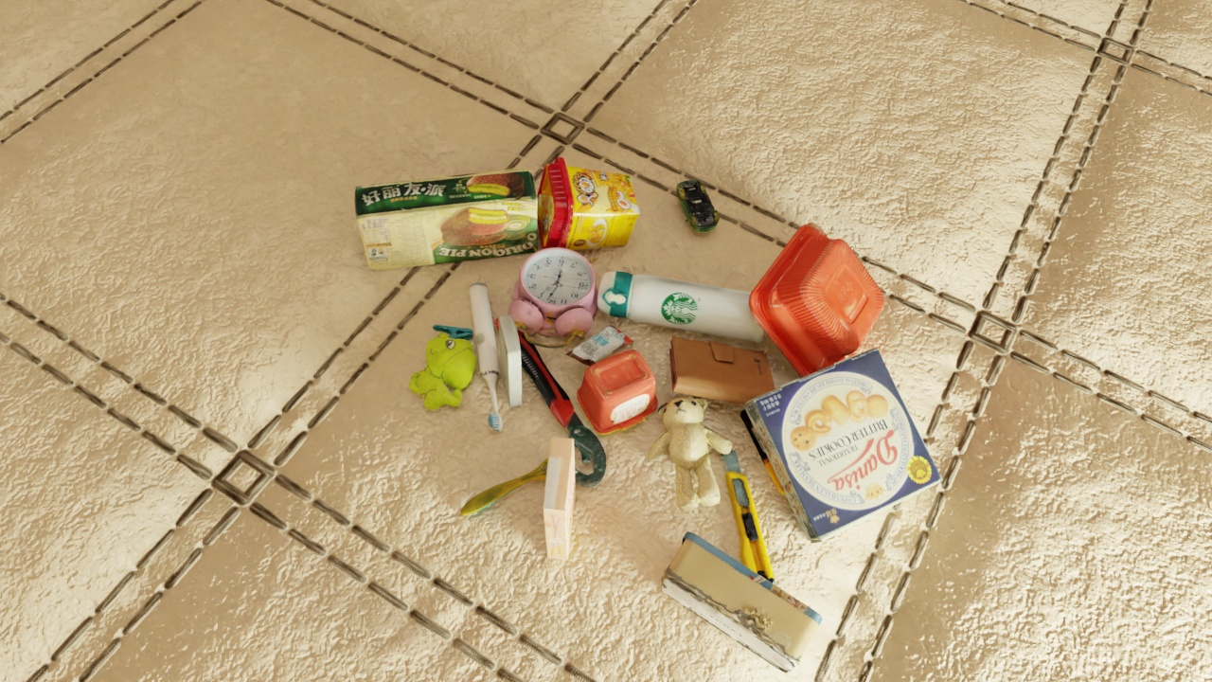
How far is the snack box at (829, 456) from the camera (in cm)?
104.8
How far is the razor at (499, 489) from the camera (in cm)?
103.7
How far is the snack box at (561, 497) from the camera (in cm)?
96.0
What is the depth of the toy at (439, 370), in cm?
111.4
